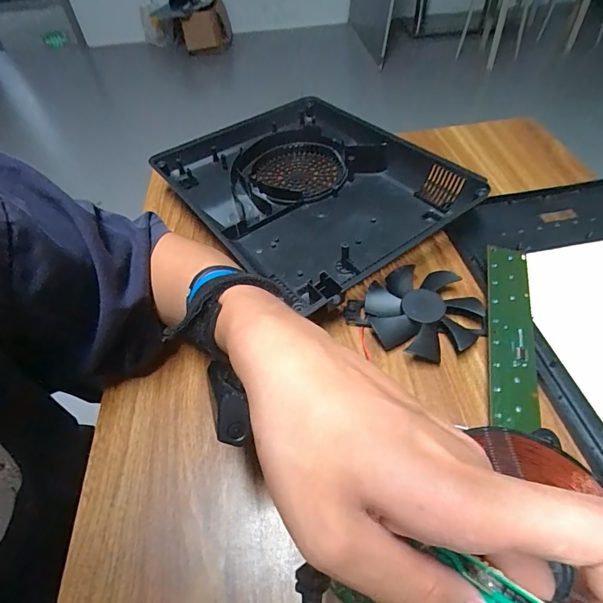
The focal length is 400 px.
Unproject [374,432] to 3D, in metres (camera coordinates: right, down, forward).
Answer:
(0.026, 0.047, 0.143)

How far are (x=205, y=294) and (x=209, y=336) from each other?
0.082 feet

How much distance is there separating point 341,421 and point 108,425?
270mm

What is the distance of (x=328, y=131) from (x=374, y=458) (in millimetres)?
530

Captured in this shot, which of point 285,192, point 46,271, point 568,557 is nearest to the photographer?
point 568,557

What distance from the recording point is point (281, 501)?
146 mm

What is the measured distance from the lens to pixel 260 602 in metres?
0.255

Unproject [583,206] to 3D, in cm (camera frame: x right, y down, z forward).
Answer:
(34.0, -11.5, 47.8)

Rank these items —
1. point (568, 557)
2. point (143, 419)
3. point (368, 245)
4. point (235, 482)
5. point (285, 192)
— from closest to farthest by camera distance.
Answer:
point (568, 557) → point (235, 482) → point (143, 419) → point (368, 245) → point (285, 192)

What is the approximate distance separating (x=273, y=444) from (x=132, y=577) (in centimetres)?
20.1

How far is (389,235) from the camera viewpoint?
0.455 metres

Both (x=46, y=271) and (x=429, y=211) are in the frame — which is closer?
(x=46, y=271)

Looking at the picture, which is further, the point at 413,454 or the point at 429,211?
the point at 429,211

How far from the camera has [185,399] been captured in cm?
35.2

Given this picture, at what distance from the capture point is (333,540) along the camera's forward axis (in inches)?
5.26

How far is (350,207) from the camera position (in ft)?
1.581

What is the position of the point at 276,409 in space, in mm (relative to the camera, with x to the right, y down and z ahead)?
(-10, 44, 159)

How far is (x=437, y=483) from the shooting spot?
0.126 m

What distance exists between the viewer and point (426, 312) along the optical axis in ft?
1.187

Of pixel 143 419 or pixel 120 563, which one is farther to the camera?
pixel 143 419

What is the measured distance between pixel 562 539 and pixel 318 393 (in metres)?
0.088

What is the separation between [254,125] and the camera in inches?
22.88

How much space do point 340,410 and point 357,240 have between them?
0.320 metres
